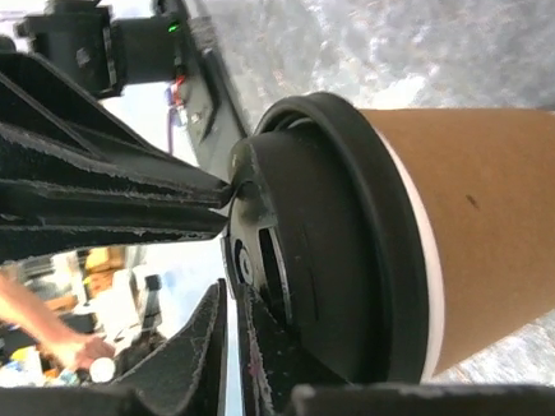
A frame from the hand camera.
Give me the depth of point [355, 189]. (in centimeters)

10.9 cm

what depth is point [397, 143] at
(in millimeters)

116 mm

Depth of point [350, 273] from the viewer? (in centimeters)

10.4 cm

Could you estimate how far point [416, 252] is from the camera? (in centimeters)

10.4 cm

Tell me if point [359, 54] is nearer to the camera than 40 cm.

yes

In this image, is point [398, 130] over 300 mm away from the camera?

no

